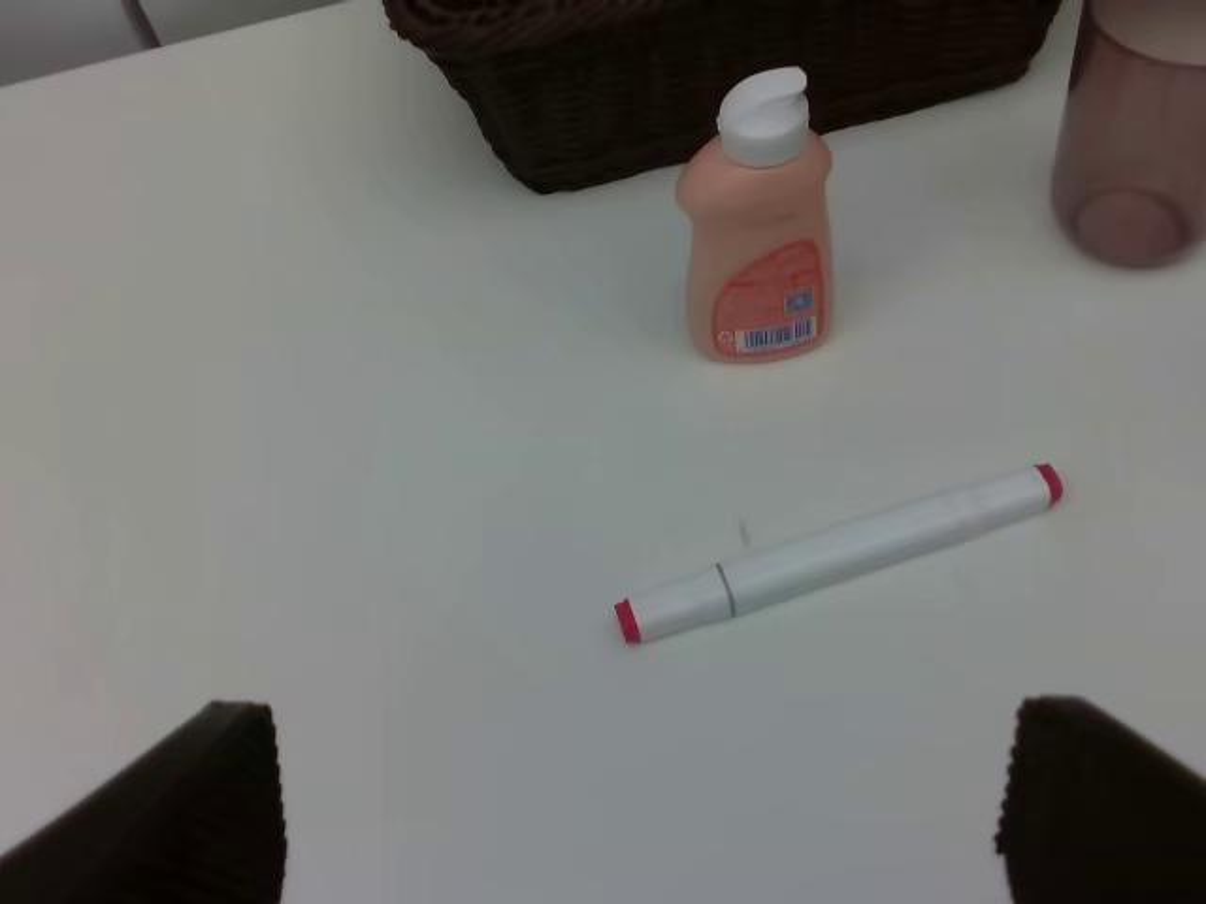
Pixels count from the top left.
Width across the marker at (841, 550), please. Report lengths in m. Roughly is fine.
~0.02m

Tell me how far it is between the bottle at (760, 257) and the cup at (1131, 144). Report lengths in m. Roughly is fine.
~0.14m

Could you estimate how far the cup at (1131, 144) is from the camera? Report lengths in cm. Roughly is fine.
~40cm

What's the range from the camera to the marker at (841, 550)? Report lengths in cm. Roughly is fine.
~38cm

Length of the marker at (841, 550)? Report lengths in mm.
~156mm

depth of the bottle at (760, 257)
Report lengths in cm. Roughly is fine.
~40cm

